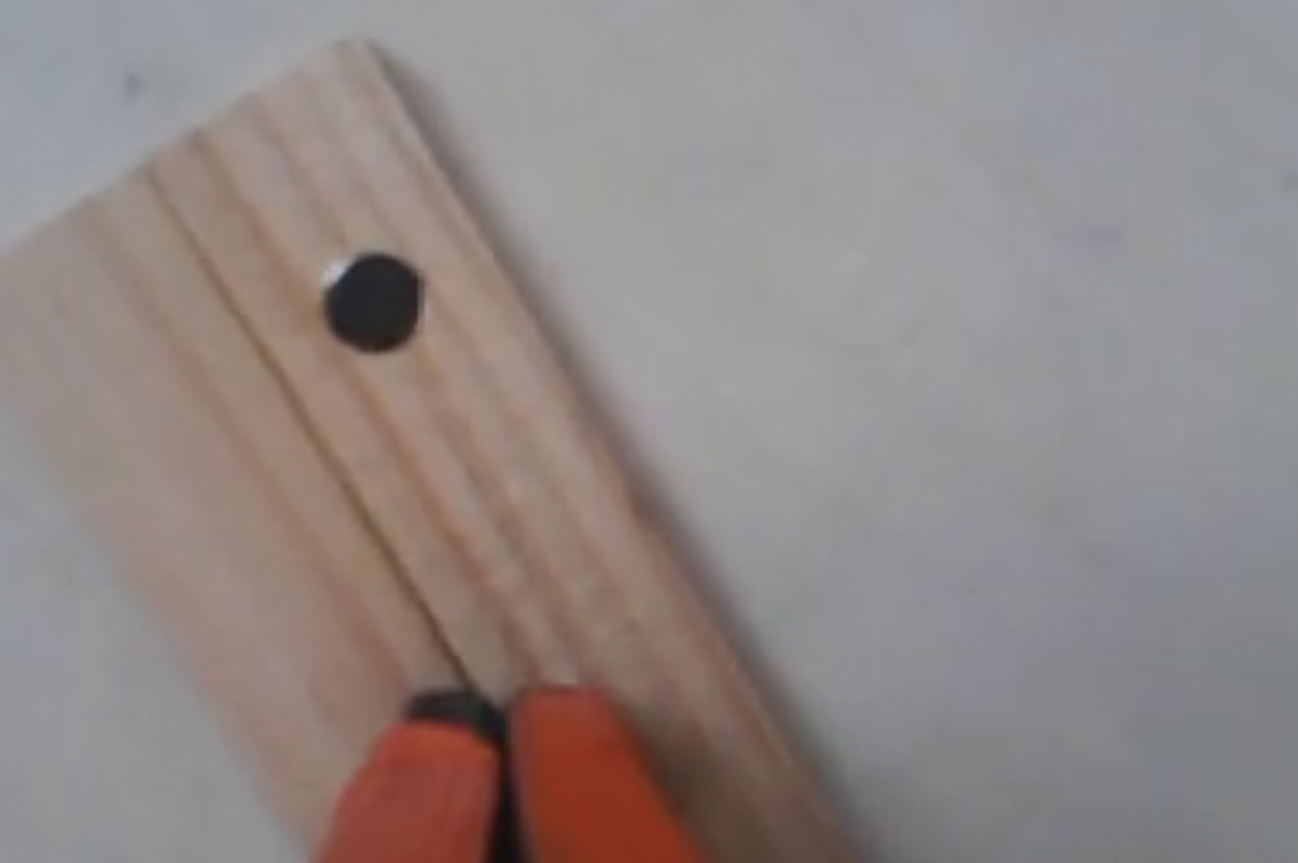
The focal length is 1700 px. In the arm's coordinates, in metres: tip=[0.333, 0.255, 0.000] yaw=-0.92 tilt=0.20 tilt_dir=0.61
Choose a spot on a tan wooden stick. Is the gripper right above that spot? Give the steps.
Tan wooden stick: at (422, 505)
Where the gripper would land: (505, 744)
Gap right in the picture ≈ -0.008 m
Gap up in the picture ≈ 0.020 m
Picture right, in the arm's axes = (cos(yaw), sin(yaw)) = (cos(-0.92), sin(-0.92)) = (0.606, -0.796)
Picture up, in the arm's axes = (-sin(yaw), cos(yaw)) = (0.796, 0.606)
Move = gap right × picture right + gap up × picture up = -0.008 × (0.606, -0.796) + 0.020 × (0.796, 0.606) = (0.011, 0.018) m
Target = tip + move = (0.333, 0.255) + (0.011, 0.018) = (0.344, 0.273) m
Length of the move = √(0.011² + 0.018²) = 0.021 m
Lined up (within 0.02 m)? 0.021 ≥ 0.02, so no
